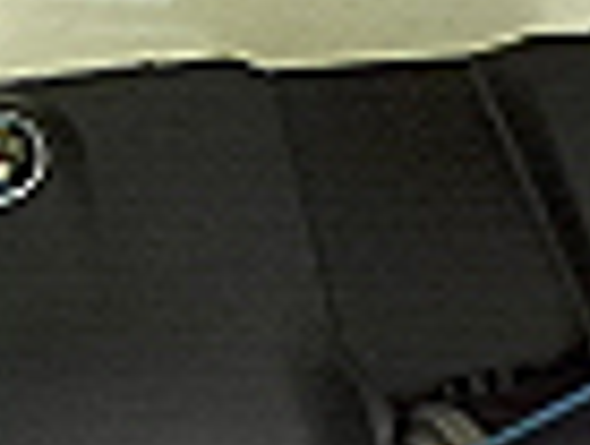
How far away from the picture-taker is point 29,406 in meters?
0.402

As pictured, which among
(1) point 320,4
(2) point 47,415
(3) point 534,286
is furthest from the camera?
(1) point 320,4

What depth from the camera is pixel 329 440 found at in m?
0.410

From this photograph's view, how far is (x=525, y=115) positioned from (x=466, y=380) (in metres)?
0.199

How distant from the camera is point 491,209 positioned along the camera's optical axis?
54.4 centimetres

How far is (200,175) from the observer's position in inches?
18.19

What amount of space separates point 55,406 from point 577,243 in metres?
0.347

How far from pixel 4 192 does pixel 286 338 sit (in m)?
0.176

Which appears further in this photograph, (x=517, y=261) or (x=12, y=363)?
(x=517, y=261)

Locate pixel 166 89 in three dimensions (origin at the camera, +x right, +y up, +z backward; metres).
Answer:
(-0.079, 0.081, -0.476)

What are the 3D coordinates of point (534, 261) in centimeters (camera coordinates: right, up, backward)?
(16.4, -2.7, -53.4)

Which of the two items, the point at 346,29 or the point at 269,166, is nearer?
the point at 269,166

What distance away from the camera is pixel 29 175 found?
1.417ft

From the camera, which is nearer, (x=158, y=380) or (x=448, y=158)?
(x=158, y=380)

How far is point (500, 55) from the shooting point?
57.8cm

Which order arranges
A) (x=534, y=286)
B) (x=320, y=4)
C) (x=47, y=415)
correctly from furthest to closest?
(x=320, y=4) → (x=534, y=286) → (x=47, y=415)

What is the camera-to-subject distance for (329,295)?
45.1 cm

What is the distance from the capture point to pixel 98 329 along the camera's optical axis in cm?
42.1

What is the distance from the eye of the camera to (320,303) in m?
0.446

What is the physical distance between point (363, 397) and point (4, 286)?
201mm

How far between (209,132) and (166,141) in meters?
0.027

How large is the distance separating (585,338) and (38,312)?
0.346 m

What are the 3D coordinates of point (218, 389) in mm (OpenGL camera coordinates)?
(-42, -91, -420)
